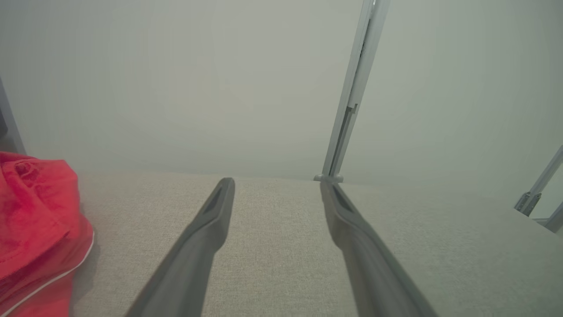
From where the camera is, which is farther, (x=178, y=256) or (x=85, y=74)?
(x=85, y=74)

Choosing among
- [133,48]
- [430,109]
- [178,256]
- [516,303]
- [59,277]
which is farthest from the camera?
[430,109]

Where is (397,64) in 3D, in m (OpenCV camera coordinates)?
(0.350, -0.307, 0.645)

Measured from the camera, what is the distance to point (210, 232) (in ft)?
0.249

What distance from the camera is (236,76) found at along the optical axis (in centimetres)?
59.3

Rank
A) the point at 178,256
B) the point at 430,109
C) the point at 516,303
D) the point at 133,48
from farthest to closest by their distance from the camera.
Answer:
the point at 430,109
the point at 133,48
the point at 516,303
the point at 178,256

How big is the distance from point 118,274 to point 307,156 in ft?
1.968

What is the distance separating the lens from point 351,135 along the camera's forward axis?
0.736m

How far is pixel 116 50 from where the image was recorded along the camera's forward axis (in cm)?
51.5

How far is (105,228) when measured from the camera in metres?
0.266

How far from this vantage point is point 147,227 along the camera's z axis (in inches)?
10.86

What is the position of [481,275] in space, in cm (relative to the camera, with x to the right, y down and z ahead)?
(27.7, 15.2, 28.4)

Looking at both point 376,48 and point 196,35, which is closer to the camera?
point 196,35

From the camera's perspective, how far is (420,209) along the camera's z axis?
1.394 ft

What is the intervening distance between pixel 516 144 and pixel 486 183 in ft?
0.608

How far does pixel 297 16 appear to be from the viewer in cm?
55.6

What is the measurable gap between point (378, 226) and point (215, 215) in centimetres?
33.2

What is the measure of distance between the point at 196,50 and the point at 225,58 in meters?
0.074

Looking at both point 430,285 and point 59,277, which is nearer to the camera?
point 59,277

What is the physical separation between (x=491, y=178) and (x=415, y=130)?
46.0 cm

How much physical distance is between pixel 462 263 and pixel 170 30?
0.748 metres

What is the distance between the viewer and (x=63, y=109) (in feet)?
1.813

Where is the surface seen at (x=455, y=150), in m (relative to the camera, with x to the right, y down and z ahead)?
(0.651, -0.060, 0.793)
